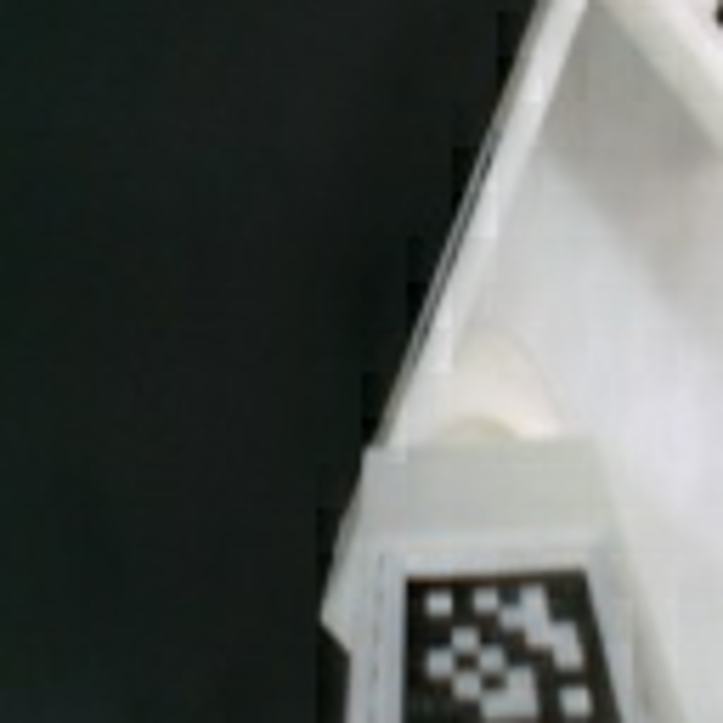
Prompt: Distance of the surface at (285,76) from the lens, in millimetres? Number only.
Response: 153

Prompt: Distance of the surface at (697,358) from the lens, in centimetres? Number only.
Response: 14.9

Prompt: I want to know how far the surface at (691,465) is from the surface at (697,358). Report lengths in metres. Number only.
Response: 0.011

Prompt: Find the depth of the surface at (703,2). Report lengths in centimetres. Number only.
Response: 12.9

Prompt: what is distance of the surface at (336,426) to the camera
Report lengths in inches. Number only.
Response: 6.2

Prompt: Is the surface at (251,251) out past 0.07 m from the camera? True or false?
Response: true

